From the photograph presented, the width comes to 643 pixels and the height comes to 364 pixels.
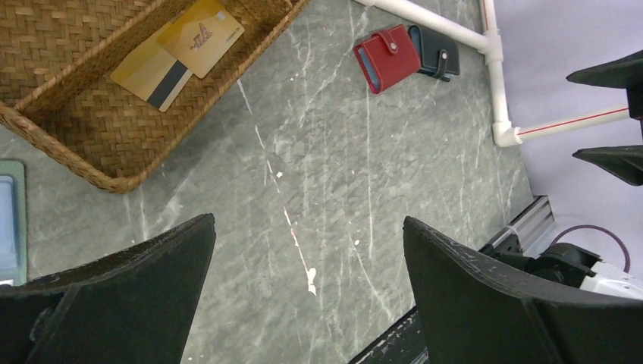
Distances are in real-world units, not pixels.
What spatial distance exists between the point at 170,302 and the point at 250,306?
0.863ft

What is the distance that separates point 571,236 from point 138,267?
3.052 feet

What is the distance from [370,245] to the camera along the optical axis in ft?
1.49

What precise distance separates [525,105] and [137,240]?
0.81 m

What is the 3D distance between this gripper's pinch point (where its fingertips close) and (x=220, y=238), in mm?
219

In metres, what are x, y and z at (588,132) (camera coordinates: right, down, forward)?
(0.551, -0.106, 0.666)

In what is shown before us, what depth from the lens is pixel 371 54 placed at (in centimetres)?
45.6

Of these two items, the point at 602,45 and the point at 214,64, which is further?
the point at 602,45

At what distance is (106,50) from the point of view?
25.3 centimetres

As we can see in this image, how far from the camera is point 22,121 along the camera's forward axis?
0.21 meters

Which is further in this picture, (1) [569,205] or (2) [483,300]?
(1) [569,205]

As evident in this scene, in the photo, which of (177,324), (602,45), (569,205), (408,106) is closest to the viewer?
(177,324)

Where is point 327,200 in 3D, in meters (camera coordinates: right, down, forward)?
(0.008, 0.021, 0.420)

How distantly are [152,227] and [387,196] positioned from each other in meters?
0.31

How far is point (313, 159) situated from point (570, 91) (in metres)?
0.60

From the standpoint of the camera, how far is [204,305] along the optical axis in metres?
0.33

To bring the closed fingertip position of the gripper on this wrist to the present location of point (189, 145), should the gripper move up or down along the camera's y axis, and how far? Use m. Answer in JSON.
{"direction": "up", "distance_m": 0.057}

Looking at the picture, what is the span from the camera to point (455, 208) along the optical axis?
0.57 meters

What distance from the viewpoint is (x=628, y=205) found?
0.66 metres

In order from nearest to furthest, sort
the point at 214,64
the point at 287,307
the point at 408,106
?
the point at 214,64, the point at 287,307, the point at 408,106

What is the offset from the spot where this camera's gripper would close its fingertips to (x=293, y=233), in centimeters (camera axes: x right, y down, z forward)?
(-2.7, 4.1, 24.0)

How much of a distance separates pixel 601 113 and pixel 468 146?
0.20m

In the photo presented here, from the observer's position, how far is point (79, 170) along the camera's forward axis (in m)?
0.25

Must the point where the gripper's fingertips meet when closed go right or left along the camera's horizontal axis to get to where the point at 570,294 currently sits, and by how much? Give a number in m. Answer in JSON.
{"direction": "right", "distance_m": 0.056}

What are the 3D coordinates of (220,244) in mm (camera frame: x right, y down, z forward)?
(-104, 63, 340)

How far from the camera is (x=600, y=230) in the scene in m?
0.71

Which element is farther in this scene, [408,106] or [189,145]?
[408,106]
